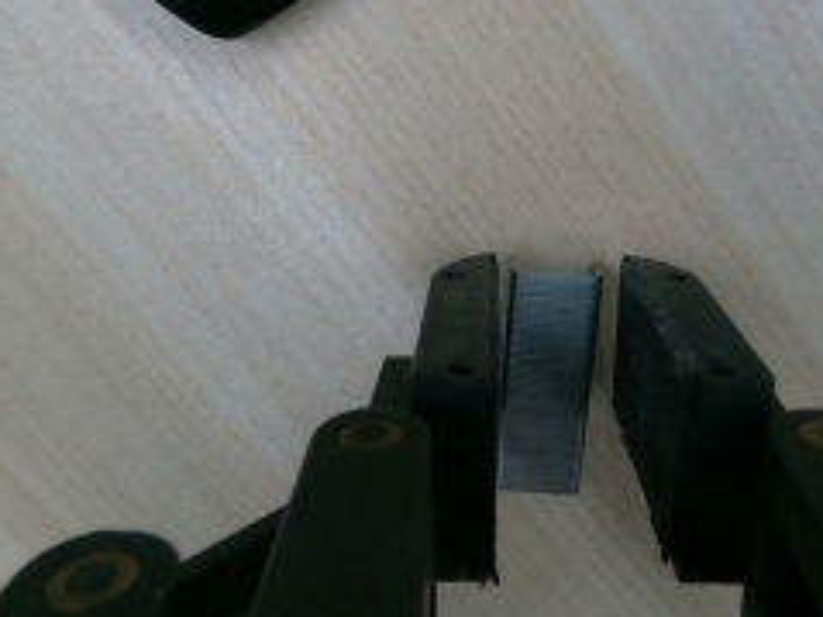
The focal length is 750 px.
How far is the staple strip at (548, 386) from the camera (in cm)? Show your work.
Physical size ≈ 2.9 cm
Endpoints: (540, 490), (557, 270)
Apparent size = √((557 - 540)² + (490 - 270)²) = 221 px
Depth = focal length · physical size / apparent size = 750 · 2.9 / 221 = 9.8 cm
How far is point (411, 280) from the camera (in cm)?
11.4
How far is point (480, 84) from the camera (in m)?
0.107
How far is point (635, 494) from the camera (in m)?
0.123
